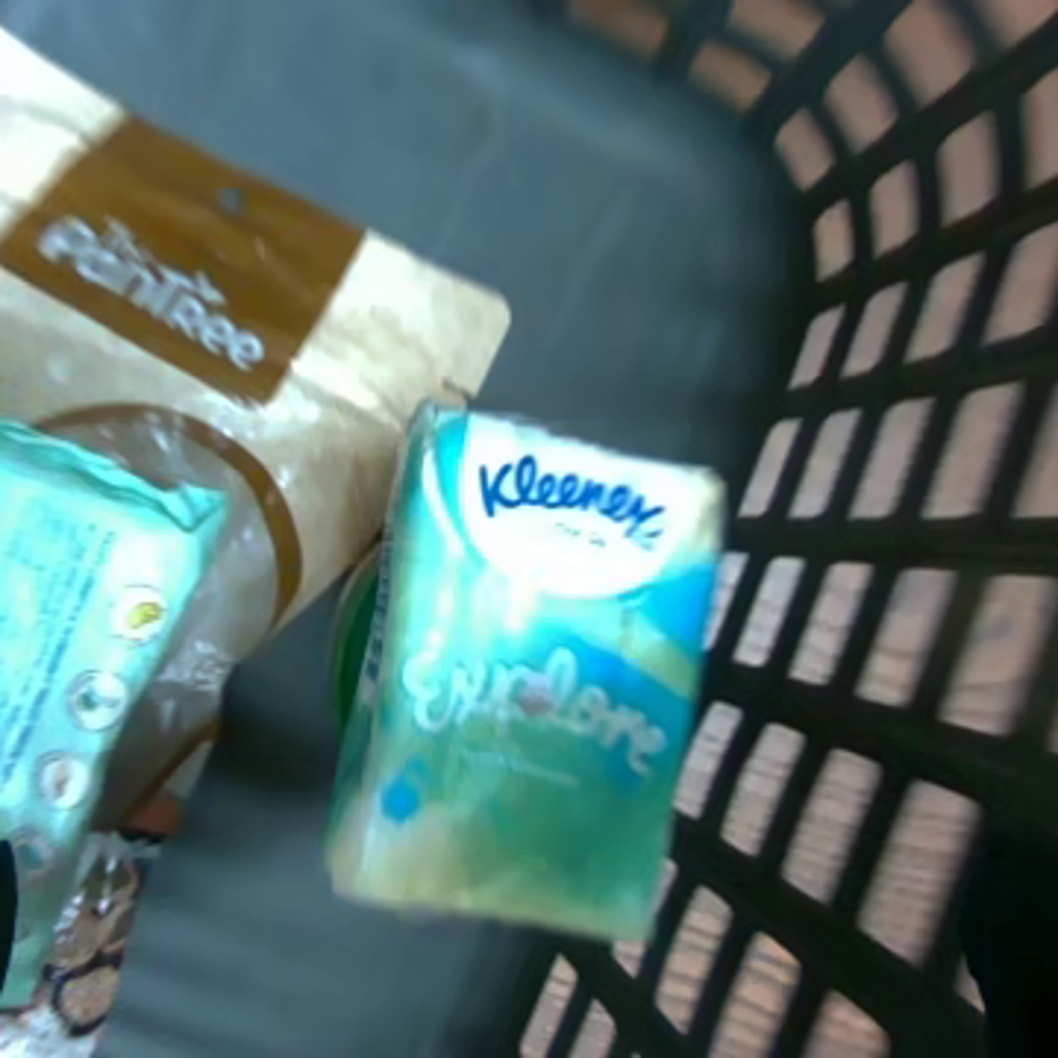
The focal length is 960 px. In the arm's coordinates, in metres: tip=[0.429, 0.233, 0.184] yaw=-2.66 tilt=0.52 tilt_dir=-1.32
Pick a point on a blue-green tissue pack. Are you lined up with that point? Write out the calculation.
Blue-green tissue pack: at (521, 721)
Going straight down, the gripper lands at: (404, 770)
Gap right in the image ≈ 0.018 m
Gap up in the image ≈ 0.008 m
Image right, in the arm's axes = (cos(yaw), sin(yaw)) = (cos(-2.66), sin(-2.66)) = (-0.886, -0.463)
Image up, in the arm's axes = (-sin(yaw), cos(yaw)) = (0.463, -0.886)
Move = gap right × image right + gap up × image up = 0.018 × (-0.886, -0.463) + 0.008 × (0.463, -0.886) = (-0.012, -0.015) m
Target = tip + move = (0.429, 0.233) + (-0.012, -0.015) = (0.417, 0.218) m
Distance to move = √((-0.012)² + (-0.015)²) = 0.019 m
Lined up (within 0.02 m)? 0.019 < 0.02, so yes
